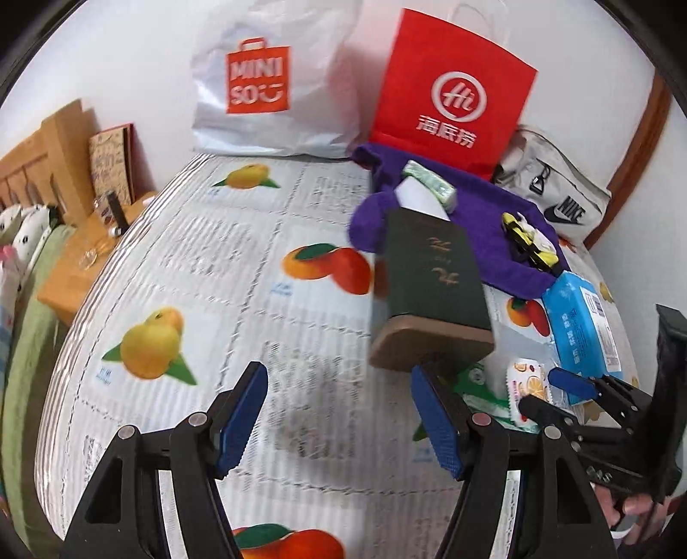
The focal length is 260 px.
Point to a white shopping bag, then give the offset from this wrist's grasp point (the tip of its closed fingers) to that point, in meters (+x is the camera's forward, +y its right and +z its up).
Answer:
(275, 86), offset (0.099, -0.075, 0.283)

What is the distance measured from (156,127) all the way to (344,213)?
0.533 metres

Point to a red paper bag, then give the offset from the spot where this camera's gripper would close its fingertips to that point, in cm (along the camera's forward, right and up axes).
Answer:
[451, 99], offset (15.3, 16.6, 33.0)

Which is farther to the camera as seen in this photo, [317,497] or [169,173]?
[169,173]

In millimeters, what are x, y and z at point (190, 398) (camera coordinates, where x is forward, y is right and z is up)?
(153, -104, -69)

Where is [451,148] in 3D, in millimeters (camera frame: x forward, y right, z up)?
(351, 180, 243)

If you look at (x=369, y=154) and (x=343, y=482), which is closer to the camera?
(x=343, y=482)

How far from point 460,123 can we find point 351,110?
16.9 cm

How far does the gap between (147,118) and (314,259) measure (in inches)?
22.87

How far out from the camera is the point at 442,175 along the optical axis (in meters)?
0.371

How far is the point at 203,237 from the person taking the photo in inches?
9.26

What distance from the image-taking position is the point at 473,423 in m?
0.070

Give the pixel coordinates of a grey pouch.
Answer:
[558, 194]

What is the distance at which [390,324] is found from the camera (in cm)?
15.4

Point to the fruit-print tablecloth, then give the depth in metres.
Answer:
(193, 280), 0.206 metres

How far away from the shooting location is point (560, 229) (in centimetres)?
40.1

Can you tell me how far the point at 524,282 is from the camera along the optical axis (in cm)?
25.5

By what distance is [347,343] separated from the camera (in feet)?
0.663

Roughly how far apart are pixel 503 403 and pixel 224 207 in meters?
0.336

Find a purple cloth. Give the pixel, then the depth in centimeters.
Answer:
[485,207], 37.9 centimeters

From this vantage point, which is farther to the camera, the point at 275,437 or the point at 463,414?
the point at 275,437

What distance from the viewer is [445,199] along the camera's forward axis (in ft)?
0.949

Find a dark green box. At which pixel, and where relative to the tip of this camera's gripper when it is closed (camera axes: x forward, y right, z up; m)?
(434, 280), offset (0.041, 0.064, 0.047)
